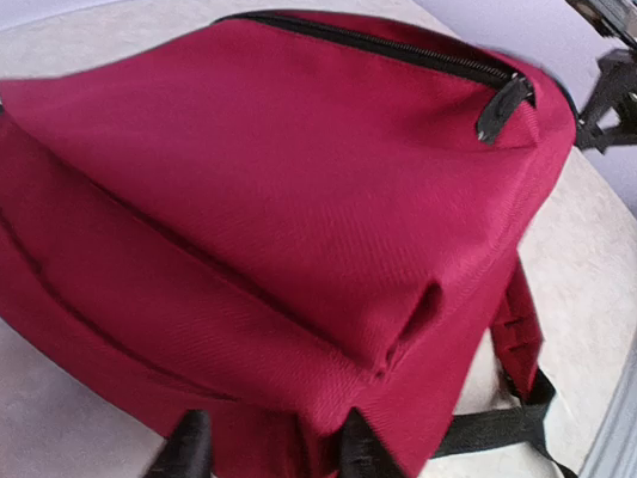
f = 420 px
Prompt: Operator question: how far should I jog the arm left/right and up/down to center on the black zipper located at (385, 43) (inches)?
Response: Right: 2.2 in; up: 3.2 in

Prompt: The black zipper located at (385, 43) — how far ahead of the fingertips along the approach axis (inches)?
Response: About 5.5 in

